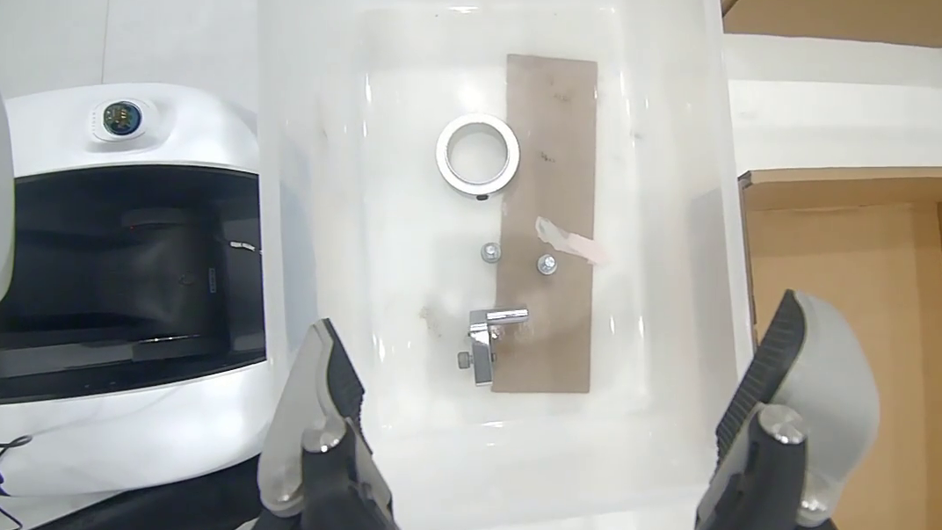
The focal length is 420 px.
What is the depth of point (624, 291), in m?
0.276
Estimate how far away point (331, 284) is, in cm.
25.0
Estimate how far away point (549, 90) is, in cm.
27.3
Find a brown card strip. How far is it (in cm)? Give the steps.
Location: (551, 222)
Opposite edges: (540, 392), (555, 58)
Size in the image = √((555 - 540)² + (392 - 58)²) = 334 px
Real size ≈ 21.7 cm
Distance from the camera = focal length · real size / size in the image = 420 · 21.7 / 334 = 27.3 cm
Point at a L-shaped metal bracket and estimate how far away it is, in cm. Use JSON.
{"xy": [486, 341], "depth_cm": 26.1}
